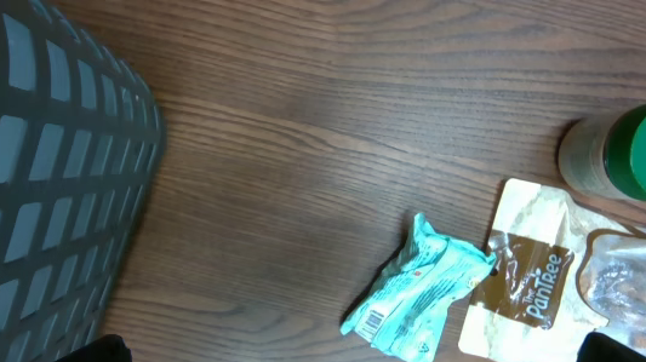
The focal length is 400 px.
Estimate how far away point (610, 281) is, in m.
0.318
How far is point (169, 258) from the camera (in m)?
0.337
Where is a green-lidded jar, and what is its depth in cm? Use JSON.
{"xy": [644, 153], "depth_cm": 24.7}
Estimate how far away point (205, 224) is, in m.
0.333
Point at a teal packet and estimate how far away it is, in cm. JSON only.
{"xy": [441, 266], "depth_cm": 30.7}
